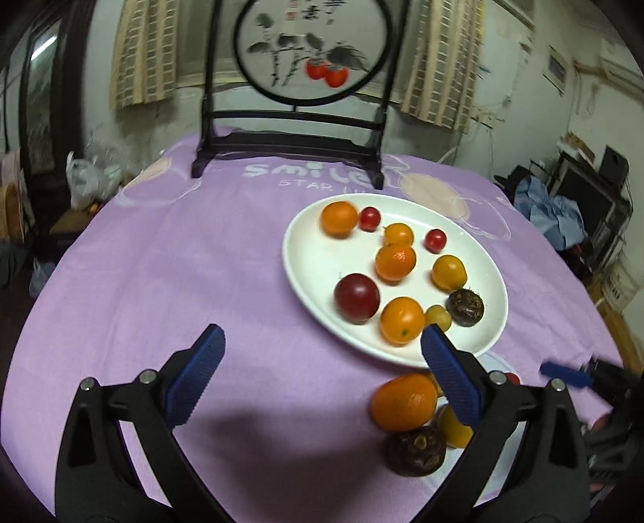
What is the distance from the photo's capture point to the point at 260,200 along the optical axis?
1.094 ft

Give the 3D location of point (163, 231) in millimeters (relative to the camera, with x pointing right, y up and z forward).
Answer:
(-192, 30, 255)

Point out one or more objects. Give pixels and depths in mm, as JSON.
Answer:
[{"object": "round painted panel", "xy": [310, 52], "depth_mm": 326}, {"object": "white plate", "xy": [314, 277], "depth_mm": 241}, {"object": "orange", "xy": [404, 402], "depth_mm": 128}]

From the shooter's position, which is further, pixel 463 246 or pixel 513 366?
pixel 463 246

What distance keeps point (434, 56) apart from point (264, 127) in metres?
0.749

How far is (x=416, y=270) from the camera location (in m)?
0.276

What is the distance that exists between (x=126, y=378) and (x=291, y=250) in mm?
189

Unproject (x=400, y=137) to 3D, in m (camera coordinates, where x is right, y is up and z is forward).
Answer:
(0.367, 0.555, 1.028)

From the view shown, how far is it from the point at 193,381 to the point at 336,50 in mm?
469

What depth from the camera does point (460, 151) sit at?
3.490 ft

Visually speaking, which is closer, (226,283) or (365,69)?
(226,283)

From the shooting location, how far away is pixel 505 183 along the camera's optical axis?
1.006 m

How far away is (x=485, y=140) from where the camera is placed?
1017mm

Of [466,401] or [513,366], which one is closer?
[466,401]

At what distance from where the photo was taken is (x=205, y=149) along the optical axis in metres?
0.401

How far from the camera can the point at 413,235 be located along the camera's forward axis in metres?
0.280

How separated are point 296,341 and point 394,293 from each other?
0.113 m

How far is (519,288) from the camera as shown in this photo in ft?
0.924
